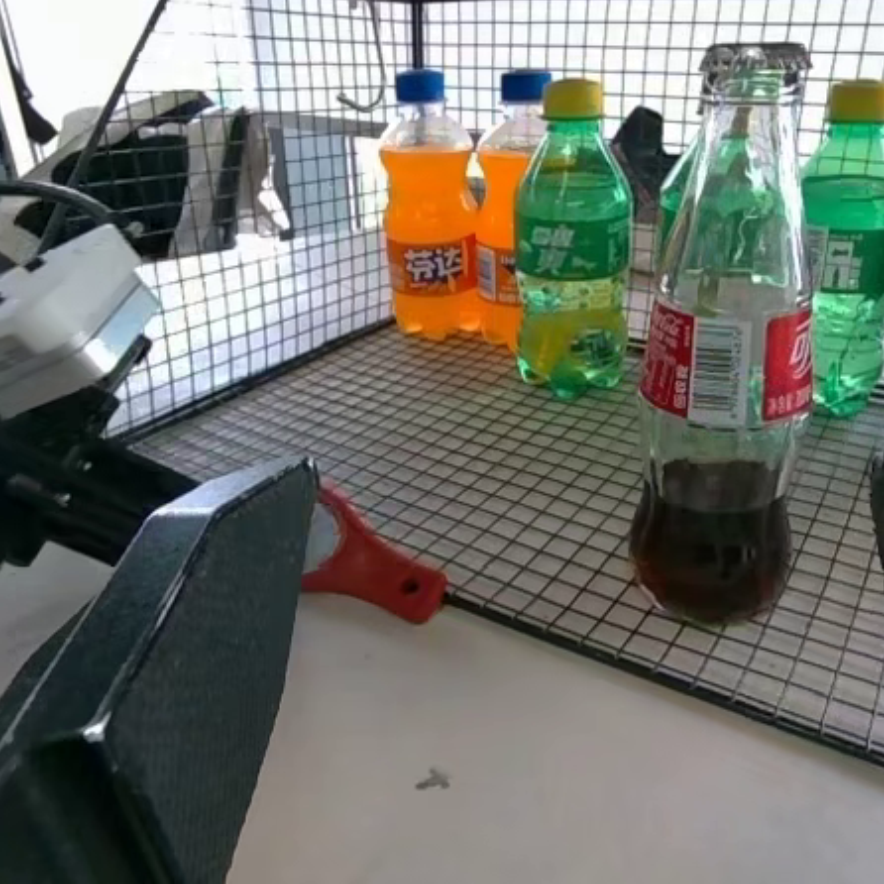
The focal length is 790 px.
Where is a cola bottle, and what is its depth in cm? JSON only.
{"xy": [728, 373], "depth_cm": 23.6}
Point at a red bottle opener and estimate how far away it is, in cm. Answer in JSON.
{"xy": [349, 561], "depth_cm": 27.4}
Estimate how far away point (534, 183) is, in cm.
39.9
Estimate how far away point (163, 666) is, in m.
0.06
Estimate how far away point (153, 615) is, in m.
0.06
